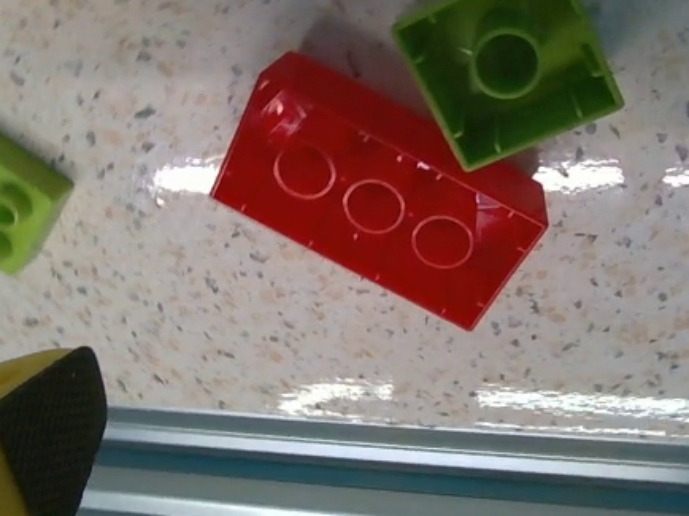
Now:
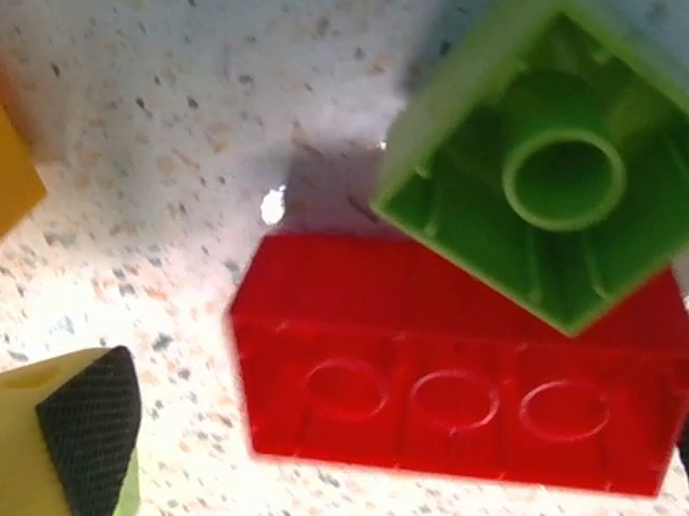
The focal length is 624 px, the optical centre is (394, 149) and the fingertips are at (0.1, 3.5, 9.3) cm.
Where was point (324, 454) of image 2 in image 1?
[261, 217]
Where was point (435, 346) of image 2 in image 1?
[382, 156]
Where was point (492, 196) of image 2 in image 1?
[454, 72]
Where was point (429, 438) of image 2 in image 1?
[341, 232]
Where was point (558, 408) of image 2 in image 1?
[437, 238]
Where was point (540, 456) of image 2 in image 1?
[409, 273]
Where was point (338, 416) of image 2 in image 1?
[287, 190]
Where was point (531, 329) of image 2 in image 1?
[445, 162]
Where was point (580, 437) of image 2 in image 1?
[443, 267]
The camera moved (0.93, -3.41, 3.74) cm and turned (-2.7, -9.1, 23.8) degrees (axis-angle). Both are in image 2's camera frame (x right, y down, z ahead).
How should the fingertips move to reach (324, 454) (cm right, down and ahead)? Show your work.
Match in image 1: (261, 217)
Lens distortion: small
Without the rotation = (261, 217) rotated by (2.7, 9.1, -23.8) degrees = (391, 214)
Disparity in y = 214 − 454 = -240 px
Pixels from centre = 214 − 149 = 65 px
Depth = (focal length × move down − pixels from centre × move ahead) / disparity = (624 × (-3.41) − 65 × 3.74) / (-240) = (-2127.84 − 243.1) / (-240) = -2370.94 / (-240) = 9.9 cm
Right of the camera = (x − centre x) × depth / focal length = (324 − 394) × 9.9 / 624 = -1.1 cm
Down from the camera = (y − centre y) × depth / focal length = (454 − 149) × 9.9 / 624 = 4.8 cm
From the fingertips = (right, down, depth) − fingertips = (-1.1, 4.8, 9.9) − (0.1, 3.5, 9.3) = (-1.2, 1.3, 0.6) cm
Between the fingers? maybe
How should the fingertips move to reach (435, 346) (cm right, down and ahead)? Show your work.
Match in image 1: (382, 156)
Lens distortion: small
Without the rotation = (382, 156) rotated by (2.7, 9.1, -23.8) degrees = (477, 111)
Disparity in y = 111 − 346 = -235 px
Pixels from centre = 111 − 149 = -38 px
Depth = (focal length × move down − pixels from centre × move ahead) / disparity = (624 × (-3.41) − (-38) × 3.74) / (-235) = (-2127.84 − (-142.12)) / (-235) = -1985.72 / (-235) = 8.4 cm
Right of the camera = (x − centre x) × depth / focal length = (435 − 394) × 8.4 / 624 = 0.6 cm
Down from the camera = (y − centre y) × depth / focal length = (346 − 149) × 8.4 / 624 = 2.7 cm
From the fingertips = (right, down, depth) − fingertips = (0.6, 2.7, 8.4) − (0.1, 3.5, 9.3) = (0.5, -0.8, -0.9) cm
Between the fingers? maybe
